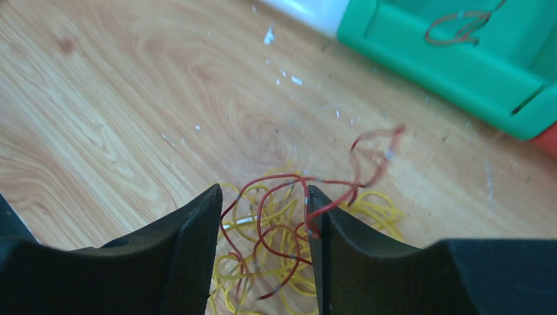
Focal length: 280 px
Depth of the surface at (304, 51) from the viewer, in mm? 206
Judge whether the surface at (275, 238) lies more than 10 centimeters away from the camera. Yep
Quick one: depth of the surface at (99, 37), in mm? 234
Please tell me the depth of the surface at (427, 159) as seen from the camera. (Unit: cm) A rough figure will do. 18
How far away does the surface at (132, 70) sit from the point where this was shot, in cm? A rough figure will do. 22
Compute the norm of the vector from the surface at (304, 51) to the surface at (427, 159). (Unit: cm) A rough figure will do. 11
